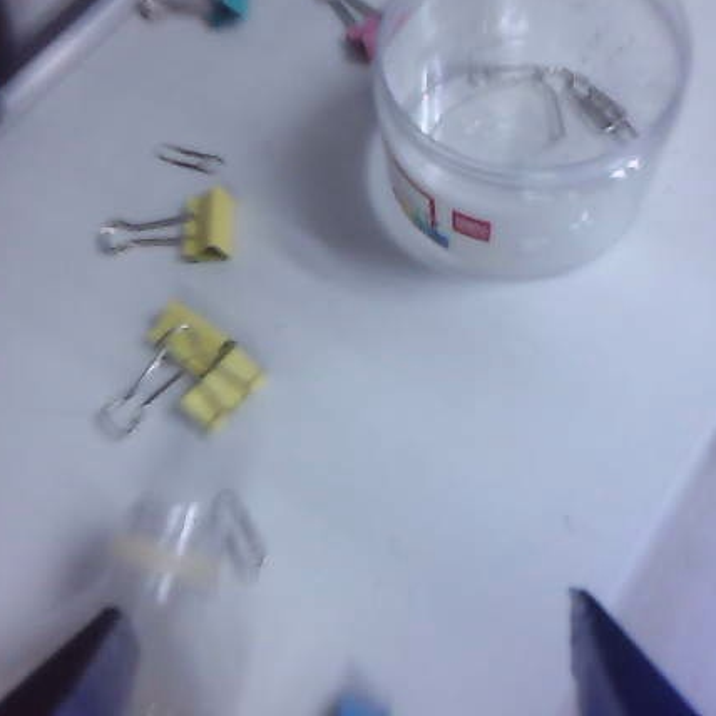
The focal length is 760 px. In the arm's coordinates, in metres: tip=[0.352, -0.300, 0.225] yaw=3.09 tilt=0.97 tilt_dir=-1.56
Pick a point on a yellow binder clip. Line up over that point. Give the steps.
Yellow binder clip: at (204, 238)
Spot straight below the gripper: (428, 668)
Offset right in the picture: about -0.082 m
Offset up in the picture: about 0.140 m
Picture right, in the arm's axes = (cos(yaw), sin(yaw)) = (cos(3.09), sin(3.09)) = (-0.999, 0.052)
Picture up, in the arm's axes = (-sin(yaw), cos(yaw)) = (-0.052, -0.999)
Move = offset right * picture right + offset up * picture up = -0.082 * (-0.999, 0.052) + 0.140 * (-0.052, -0.999) = (0.075, -0.144) m
Goal = tip + move = (0.352, -0.300) + (0.075, -0.144) = (0.427, -0.444) m
Length of the move = sqrt(0.075^2 + (-0.144)^2) = 0.162 m
Lined up before moving (within 0.02 m)? 0.162 >= 0.02, so no
